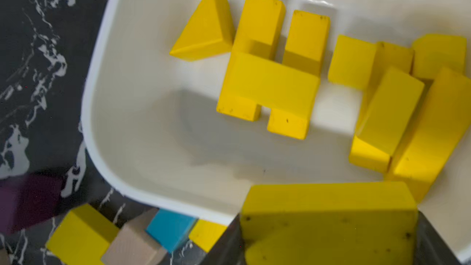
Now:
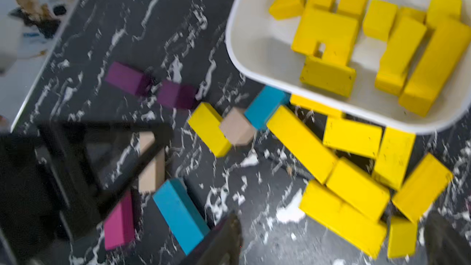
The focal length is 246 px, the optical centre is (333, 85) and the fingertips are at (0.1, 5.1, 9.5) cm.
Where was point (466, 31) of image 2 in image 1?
out of view
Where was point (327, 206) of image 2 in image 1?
out of view
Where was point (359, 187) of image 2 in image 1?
out of view
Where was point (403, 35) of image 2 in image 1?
[389, 101]
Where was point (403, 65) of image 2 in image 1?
[391, 142]
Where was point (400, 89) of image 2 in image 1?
[386, 166]
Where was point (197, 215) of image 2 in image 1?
out of view
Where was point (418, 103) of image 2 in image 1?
[413, 186]
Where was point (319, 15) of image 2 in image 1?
[257, 64]
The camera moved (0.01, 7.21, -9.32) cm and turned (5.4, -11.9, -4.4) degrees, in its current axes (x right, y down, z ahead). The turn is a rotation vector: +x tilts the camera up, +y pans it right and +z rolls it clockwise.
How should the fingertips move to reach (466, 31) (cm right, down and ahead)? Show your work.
Same point in image 1: out of view, so can't triangulate
Depth ≈ 22.7 cm
Right of the camera ≈ 12.3 cm
Down from the camera ≈ -4.6 cm
From the fingertips = (right, down, depth) - fingertips = (12.3, -4.6, 22.7) - (0.1, 5.1, 9.5) = (12.2, -9.7, 13.2) cm
Between the fingers? no
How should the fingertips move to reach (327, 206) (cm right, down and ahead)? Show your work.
Same point in image 1: out of view, so can't triangulate
Depth ≈ 25.4 cm
Right of the camera ≈ -0.6 cm
Down from the camera ≈ 11.7 cm
From the fingertips = (right, down, depth) - fingertips = (-0.6, 11.7, 25.4) - (0.1, 5.1, 9.5) = (-0.7, 6.6, 15.9) cm
Between the fingers? no
